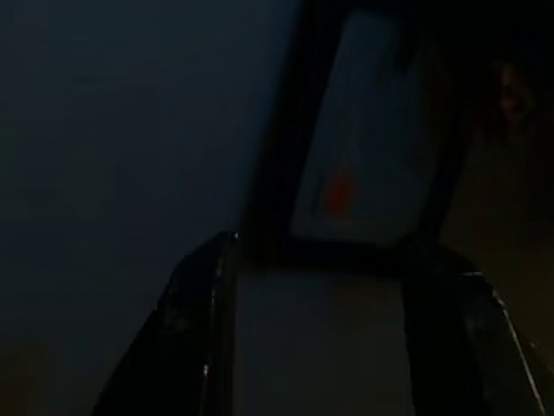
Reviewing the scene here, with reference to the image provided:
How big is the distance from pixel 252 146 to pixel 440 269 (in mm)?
121

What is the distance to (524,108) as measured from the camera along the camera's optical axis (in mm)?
205

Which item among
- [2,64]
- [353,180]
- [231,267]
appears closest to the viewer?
[231,267]

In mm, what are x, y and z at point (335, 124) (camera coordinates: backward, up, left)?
(-204, 25, -17)

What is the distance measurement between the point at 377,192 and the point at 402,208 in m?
0.01

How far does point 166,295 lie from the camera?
95 mm

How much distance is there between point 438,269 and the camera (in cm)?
8.7

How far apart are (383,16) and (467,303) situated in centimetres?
13.2

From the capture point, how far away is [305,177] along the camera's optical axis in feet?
0.68

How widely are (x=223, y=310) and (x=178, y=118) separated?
0.11m

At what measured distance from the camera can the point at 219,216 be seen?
205mm

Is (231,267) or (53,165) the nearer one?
(231,267)

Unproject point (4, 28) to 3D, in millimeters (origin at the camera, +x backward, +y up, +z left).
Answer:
(-166, 43, 66)

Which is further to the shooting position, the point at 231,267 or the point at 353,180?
the point at 353,180

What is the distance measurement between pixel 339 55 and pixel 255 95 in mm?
26

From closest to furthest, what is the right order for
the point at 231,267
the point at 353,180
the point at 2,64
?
the point at 231,267 → the point at 2,64 → the point at 353,180

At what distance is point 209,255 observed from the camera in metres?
0.10

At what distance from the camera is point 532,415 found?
0.233 feet

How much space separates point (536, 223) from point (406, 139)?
0.215ft

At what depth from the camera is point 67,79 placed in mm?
175

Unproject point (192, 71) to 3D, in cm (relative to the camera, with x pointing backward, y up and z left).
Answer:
(-18.7, 3.7, 2.3)

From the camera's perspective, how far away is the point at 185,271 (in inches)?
3.85

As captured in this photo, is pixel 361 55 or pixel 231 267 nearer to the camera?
pixel 231 267
